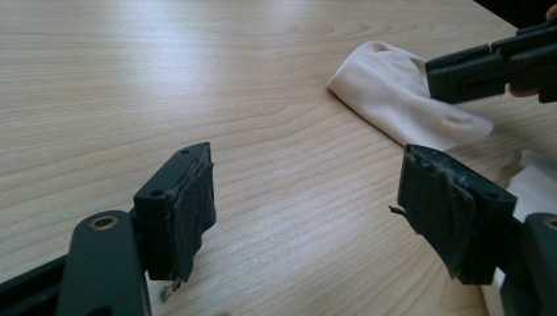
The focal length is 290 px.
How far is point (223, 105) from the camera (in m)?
0.16
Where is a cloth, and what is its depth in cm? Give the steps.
Pixel: (377, 82)
Edge pixels: (352, 54), (458, 144)
Size in the image = √((458 - 352)² + (144 - 54)²) = 139 px
Actual size ≈ 9.4 cm
Distance from the camera = focal length · actual size / size in the image = 290 · 9.4 / 139 = 19.6 cm
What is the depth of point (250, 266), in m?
0.11
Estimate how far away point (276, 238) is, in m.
0.12
